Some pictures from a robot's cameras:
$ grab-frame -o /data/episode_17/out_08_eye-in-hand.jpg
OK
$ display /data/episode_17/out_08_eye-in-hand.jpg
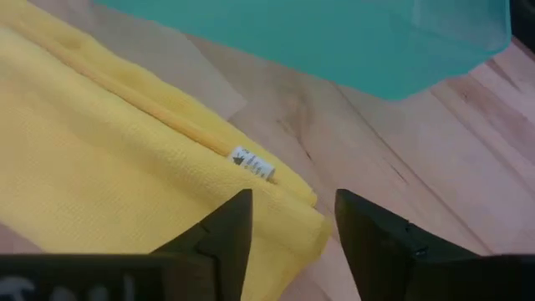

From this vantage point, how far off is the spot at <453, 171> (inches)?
7.3 inches
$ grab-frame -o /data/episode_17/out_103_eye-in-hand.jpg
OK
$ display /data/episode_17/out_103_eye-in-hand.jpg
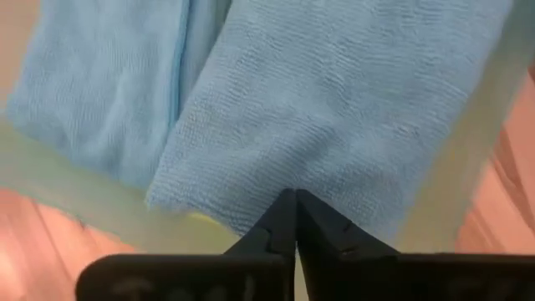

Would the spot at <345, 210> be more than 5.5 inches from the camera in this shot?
no
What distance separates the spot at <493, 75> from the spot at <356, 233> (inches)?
6.1 inches
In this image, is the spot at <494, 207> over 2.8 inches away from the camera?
yes
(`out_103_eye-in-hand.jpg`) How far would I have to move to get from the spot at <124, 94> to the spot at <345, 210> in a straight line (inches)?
4.6 inches
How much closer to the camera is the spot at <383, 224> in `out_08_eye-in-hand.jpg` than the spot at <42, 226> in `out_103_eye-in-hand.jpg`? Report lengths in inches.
4.3 inches
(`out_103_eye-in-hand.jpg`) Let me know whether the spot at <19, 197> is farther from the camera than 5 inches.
yes
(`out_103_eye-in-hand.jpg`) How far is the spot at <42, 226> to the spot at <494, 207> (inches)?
11.3 inches
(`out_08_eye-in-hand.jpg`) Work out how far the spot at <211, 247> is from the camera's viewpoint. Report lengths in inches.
2.4 inches
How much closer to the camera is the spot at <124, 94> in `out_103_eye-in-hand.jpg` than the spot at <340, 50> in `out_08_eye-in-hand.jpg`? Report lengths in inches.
2.5 inches
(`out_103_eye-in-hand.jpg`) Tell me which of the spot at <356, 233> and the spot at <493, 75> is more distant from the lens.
the spot at <493, 75>
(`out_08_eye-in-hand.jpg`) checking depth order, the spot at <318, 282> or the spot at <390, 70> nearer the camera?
the spot at <318, 282>
